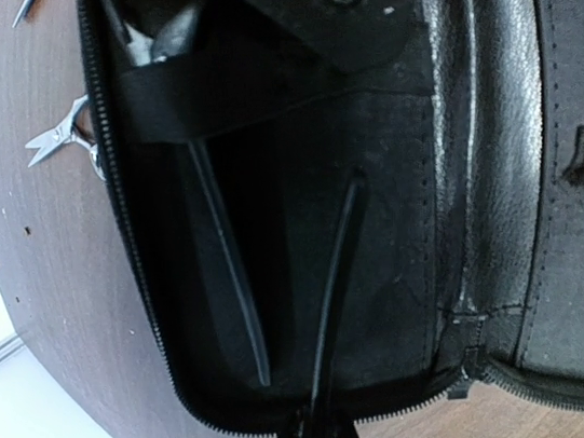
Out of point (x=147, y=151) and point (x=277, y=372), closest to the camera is point (x=147, y=151).
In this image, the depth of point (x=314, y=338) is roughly 11.6 cm.
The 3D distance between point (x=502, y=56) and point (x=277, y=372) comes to 12.0 cm.
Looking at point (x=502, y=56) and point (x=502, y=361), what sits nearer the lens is point (x=502, y=56).
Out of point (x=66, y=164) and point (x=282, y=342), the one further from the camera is point (x=66, y=164).
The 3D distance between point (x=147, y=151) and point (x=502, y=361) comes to 12.9 cm.
